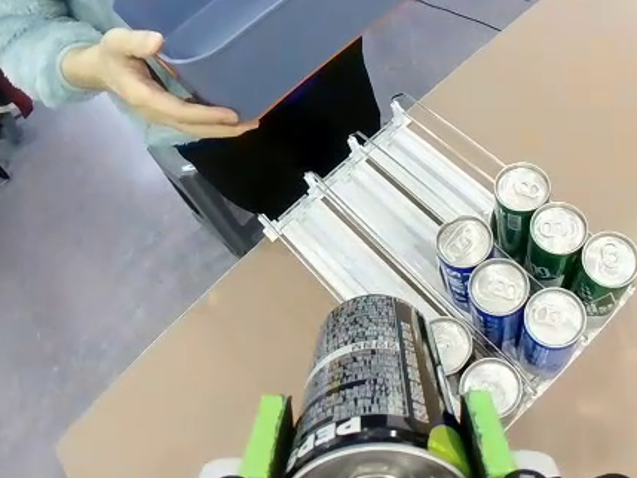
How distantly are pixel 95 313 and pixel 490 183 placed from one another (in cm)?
164.2

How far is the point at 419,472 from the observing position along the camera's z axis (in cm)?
10.5

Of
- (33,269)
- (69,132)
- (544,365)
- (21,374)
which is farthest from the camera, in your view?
(69,132)

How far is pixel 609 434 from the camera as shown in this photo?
46.5cm

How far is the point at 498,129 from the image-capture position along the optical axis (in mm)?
653

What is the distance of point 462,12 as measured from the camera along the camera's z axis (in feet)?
6.566

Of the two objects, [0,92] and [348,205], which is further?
[0,92]

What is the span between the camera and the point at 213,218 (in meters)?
1.573

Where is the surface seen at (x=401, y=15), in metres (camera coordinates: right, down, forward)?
(0.331, -0.941, 2.094)

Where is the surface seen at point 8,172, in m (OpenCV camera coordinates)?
(-1.599, -0.341, 2.413)

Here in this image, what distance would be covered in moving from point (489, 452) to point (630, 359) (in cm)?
48.2

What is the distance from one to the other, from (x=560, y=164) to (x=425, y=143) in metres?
0.175

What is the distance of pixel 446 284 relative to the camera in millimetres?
512

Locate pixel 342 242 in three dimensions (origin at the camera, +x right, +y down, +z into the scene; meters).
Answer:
(0.029, 0.004, 0.647)

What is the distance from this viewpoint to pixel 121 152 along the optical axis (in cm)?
216.8

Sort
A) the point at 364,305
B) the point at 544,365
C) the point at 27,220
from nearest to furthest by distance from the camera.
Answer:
the point at 364,305 → the point at 544,365 → the point at 27,220

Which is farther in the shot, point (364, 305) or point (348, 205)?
point (348, 205)

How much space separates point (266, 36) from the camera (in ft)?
1.303

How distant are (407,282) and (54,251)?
1890 millimetres

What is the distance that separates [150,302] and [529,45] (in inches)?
59.09

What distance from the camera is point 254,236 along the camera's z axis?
5.661 feet

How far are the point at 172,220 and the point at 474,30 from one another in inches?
54.18

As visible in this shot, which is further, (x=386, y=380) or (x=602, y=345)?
(x=602, y=345)
